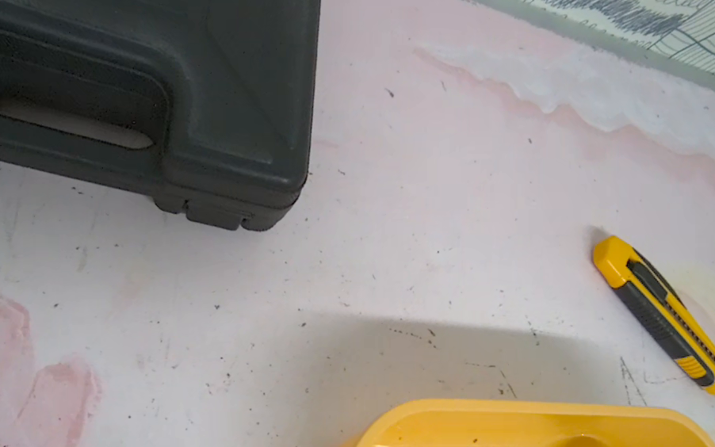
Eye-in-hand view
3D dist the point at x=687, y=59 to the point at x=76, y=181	0.585 meters
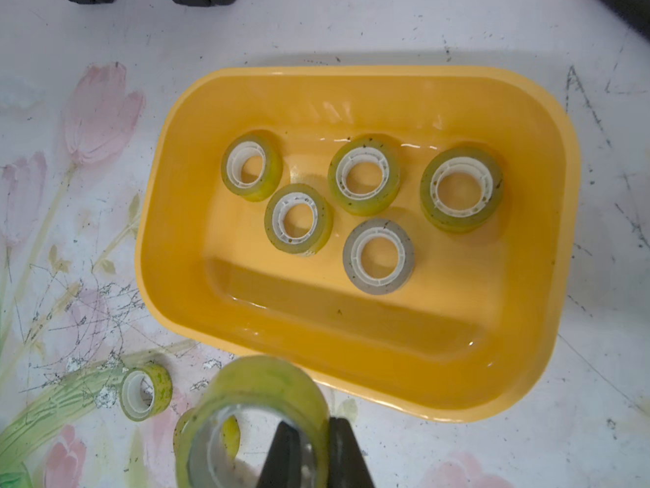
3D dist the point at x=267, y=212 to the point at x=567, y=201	0.178 meters
